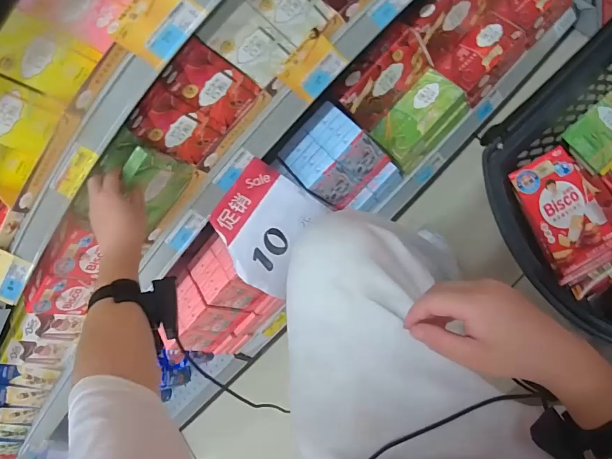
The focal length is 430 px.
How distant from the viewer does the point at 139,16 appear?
46.2cm

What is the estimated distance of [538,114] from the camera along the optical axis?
560mm

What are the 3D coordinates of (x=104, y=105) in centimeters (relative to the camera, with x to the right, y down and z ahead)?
(-26.4, -17.1, 51.7)

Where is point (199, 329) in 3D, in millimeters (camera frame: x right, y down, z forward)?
(-233, 216, 911)

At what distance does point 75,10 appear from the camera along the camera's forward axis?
0.434 metres

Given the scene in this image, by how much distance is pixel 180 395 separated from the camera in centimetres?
114.1

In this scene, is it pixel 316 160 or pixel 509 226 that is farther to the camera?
pixel 316 160

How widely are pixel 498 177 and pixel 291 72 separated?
35.3cm

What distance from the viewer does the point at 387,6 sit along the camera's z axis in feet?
2.157

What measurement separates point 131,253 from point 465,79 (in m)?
0.723

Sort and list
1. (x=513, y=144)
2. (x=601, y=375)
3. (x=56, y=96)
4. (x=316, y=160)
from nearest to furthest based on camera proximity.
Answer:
(x=601, y=375) < (x=56, y=96) < (x=513, y=144) < (x=316, y=160)

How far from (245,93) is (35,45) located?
0.333 metres

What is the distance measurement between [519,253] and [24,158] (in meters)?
0.715

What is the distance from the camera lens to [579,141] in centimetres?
59.7

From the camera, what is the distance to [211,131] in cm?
67.5

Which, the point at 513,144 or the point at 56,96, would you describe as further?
the point at 513,144

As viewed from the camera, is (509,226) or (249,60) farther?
(249,60)

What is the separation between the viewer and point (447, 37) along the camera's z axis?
0.832 m

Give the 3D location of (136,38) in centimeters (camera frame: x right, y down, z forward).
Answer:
(-20.9, -24.5, 47.8)

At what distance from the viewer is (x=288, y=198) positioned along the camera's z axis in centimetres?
77.0

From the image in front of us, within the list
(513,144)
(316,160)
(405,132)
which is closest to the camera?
(513,144)

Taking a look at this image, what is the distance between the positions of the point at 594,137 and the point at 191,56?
0.645m

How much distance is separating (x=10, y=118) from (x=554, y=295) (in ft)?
2.449
